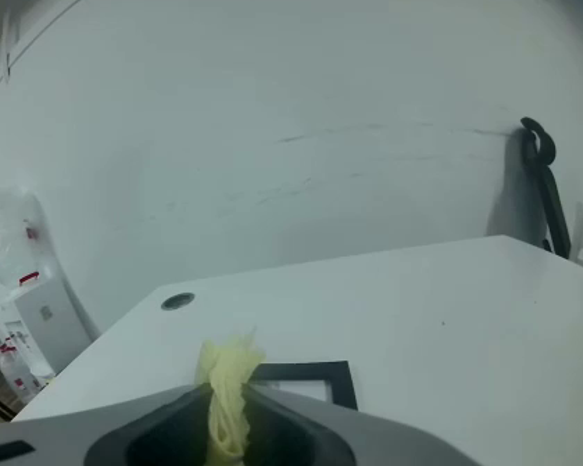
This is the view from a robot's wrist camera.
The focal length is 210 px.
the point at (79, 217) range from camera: 59 centimeters
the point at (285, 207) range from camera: 66 centimeters
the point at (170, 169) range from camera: 61 centimeters
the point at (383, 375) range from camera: 15 centimeters
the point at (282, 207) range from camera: 66 centimeters
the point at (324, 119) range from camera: 63 centimeters
